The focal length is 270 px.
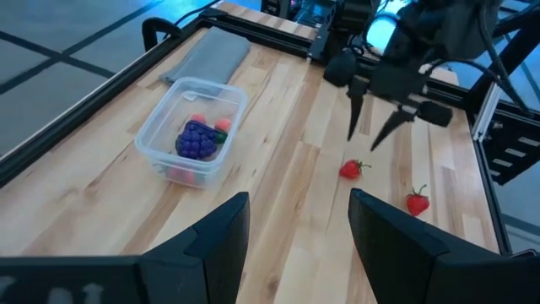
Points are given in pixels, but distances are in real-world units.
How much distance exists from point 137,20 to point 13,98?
1241 millimetres

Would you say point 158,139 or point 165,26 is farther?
point 165,26

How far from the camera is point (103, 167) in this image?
1.381 feet

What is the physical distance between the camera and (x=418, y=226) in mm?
73

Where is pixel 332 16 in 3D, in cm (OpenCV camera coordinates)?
(14.1, -32.5, 63.8)

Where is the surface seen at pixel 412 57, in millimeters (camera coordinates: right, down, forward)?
(192, -134, 374)

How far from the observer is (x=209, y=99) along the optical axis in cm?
56.0

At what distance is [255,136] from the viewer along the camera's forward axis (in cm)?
51.4

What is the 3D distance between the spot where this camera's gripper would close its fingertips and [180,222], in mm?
318

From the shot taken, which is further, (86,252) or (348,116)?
(348,116)

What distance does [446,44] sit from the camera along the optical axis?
310 mm

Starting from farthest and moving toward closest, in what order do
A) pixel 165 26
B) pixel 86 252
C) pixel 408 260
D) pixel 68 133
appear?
pixel 165 26 → pixel 68 133 → pixel 86 252 → pixel 408 260

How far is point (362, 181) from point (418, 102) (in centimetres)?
16.1

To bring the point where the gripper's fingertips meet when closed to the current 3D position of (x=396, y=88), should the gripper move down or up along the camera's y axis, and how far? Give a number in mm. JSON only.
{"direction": "up", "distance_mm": 116}

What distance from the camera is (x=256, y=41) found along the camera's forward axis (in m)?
0.73

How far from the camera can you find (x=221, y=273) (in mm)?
69

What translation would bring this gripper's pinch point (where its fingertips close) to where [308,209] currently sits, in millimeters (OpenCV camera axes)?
(46, 66, 321)

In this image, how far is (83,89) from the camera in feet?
5.75

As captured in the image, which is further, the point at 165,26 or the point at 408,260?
the point at 165,26

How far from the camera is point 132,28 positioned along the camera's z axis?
2.34 metres

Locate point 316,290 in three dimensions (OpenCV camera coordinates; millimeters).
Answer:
(58, 176, 355)

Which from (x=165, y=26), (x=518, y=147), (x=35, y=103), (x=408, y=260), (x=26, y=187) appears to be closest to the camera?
(x=408, y=260)

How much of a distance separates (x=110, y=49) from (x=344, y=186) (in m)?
2.30

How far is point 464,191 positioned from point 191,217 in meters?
0.49

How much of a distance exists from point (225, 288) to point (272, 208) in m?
0.35

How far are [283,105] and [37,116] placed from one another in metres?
1.69

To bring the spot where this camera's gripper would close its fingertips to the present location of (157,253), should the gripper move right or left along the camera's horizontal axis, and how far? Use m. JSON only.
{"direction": "left", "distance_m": 0.036}
